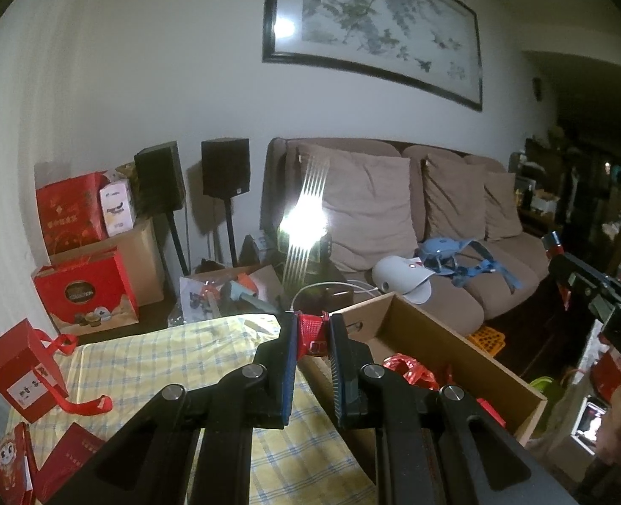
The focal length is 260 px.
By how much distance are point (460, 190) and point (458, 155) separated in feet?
1.29

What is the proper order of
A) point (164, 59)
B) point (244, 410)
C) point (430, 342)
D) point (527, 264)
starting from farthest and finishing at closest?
point (527, 264) → point (164, 59) → point (430, 342) → point (244, 410)

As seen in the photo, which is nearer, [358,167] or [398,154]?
[358,167]

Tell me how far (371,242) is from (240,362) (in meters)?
0.76

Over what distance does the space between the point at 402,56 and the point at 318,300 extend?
1478 millimetres

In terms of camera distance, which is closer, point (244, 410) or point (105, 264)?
point (244, 410)

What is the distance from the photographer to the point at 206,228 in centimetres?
115.9

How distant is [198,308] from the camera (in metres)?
0.73

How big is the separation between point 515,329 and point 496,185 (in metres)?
0.96

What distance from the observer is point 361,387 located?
0.07 meters

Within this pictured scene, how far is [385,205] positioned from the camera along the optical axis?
3.516ft

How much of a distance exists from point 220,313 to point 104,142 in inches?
35.78

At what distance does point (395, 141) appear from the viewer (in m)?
1.30

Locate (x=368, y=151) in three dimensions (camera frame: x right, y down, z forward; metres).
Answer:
(0.273, -0.472, 1.142)

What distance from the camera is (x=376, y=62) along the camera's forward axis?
3.683ft

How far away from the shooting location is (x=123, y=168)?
75.6 centimetres

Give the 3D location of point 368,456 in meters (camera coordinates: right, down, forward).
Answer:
(0.074, 0.265, 0.257)

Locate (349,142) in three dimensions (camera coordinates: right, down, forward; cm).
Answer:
(18.0, -51.5, 114.1)

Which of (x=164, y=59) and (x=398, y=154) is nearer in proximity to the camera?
(x=164, y=59)

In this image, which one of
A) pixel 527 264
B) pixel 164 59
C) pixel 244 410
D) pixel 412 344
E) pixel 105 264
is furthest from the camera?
pixel 527 264

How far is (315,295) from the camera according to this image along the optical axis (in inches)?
24.41

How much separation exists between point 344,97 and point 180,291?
115.2 centimetres

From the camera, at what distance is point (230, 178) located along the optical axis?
0.95m
